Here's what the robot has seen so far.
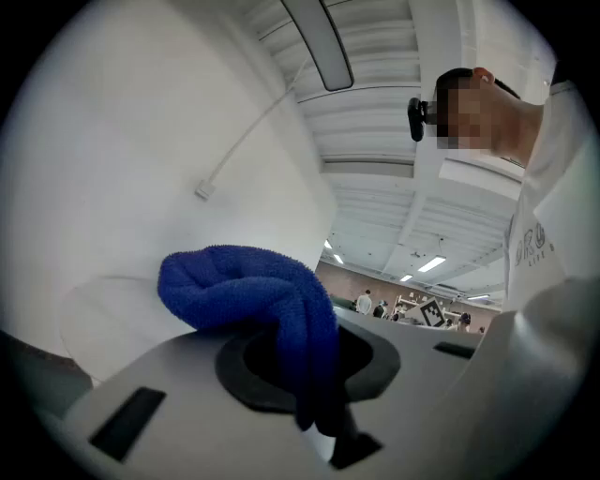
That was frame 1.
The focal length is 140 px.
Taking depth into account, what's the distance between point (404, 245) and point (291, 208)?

about 2.57 meters

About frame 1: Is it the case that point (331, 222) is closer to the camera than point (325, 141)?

no

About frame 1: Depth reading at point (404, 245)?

about 2.55 meters

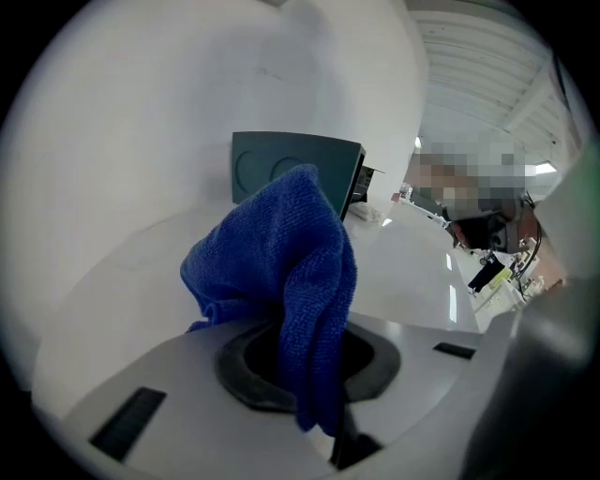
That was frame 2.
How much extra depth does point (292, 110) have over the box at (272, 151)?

about 0.10 meters

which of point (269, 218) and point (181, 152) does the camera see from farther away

point (181, 152)

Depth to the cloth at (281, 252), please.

about 0.07 meters

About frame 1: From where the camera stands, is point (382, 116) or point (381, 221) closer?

point (382, 116)

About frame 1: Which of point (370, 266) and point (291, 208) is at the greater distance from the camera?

point (370, 266)

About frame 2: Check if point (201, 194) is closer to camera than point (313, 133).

yes

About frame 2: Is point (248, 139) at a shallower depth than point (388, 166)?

yes

